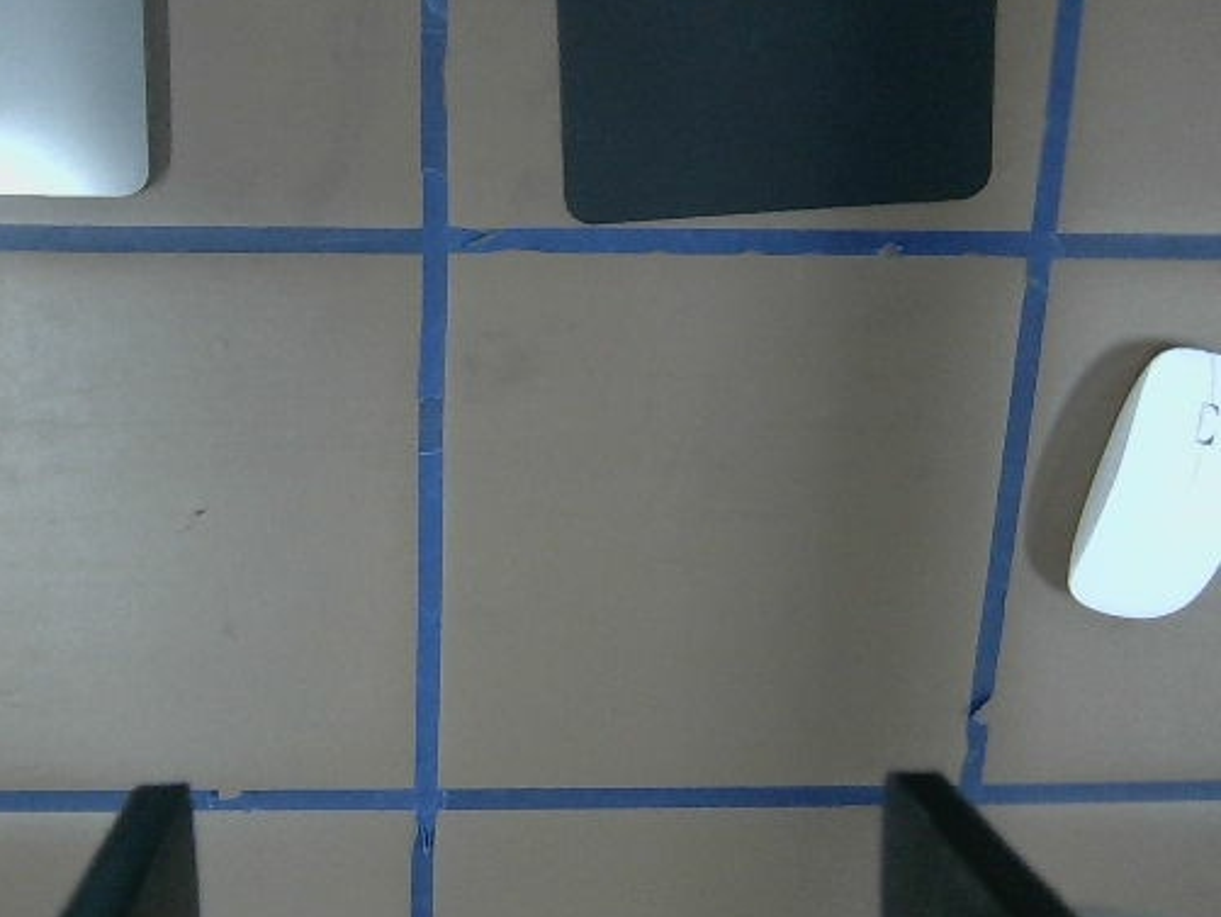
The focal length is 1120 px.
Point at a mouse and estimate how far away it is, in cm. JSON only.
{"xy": [1149, 536], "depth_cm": 46.1}
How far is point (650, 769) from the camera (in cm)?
48.8
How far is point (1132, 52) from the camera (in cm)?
42.6
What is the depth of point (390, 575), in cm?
46.3
